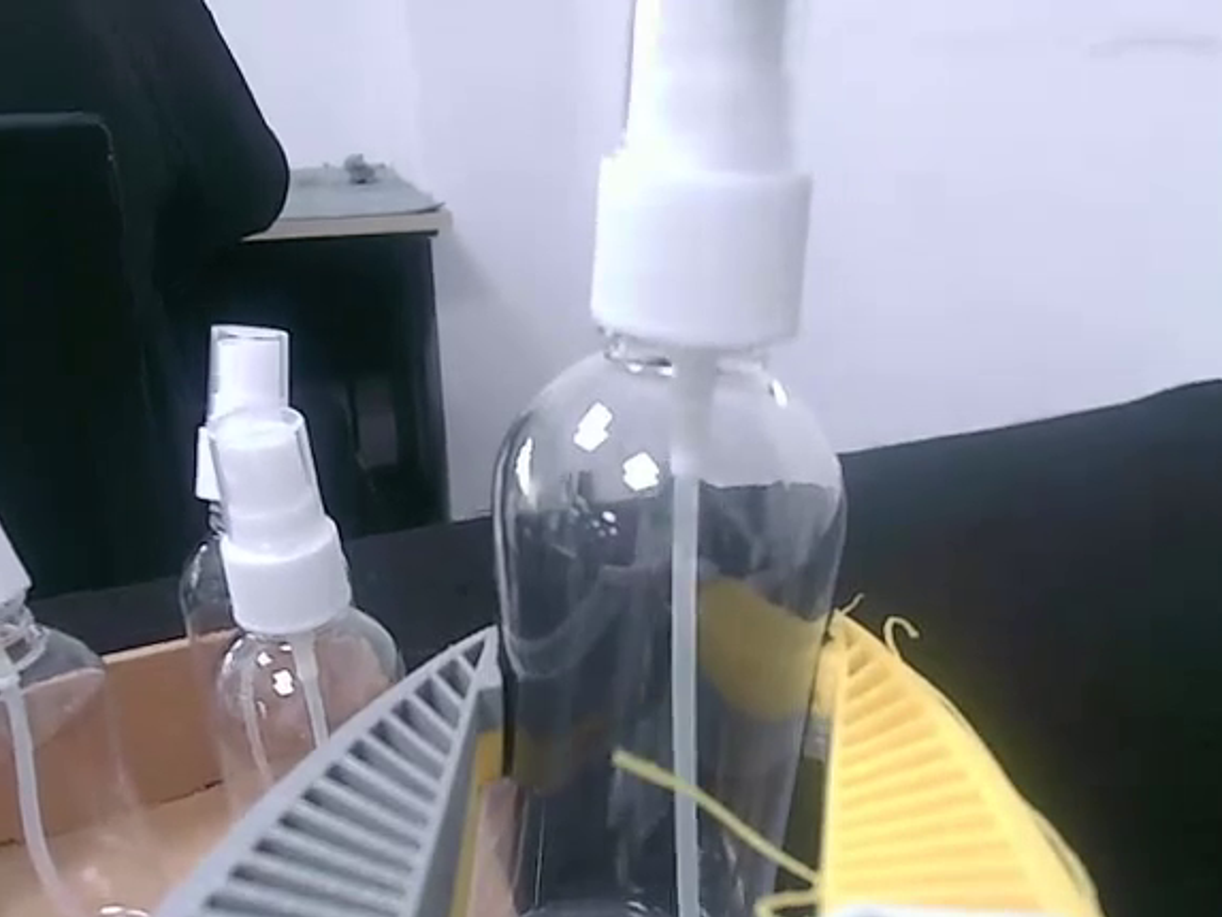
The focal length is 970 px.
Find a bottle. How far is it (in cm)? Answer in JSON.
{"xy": [668, 495], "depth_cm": 10.3}
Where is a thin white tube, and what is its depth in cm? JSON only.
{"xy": [303, 645], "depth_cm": 21.4}
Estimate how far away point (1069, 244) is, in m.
0.842
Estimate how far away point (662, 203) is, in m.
0.097
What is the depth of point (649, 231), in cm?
9.9
